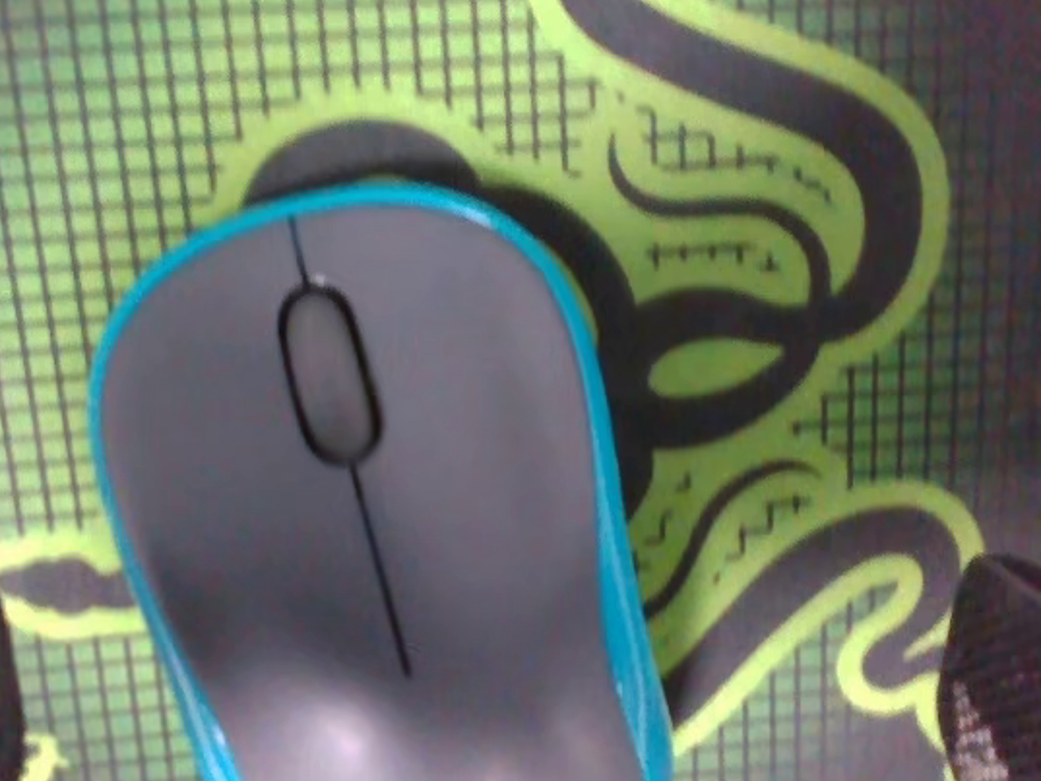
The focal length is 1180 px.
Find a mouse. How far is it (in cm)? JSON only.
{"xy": [349, 413], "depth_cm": 12.6}
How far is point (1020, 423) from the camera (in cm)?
16.1
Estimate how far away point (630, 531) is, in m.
0.16
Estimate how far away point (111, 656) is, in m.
0.16
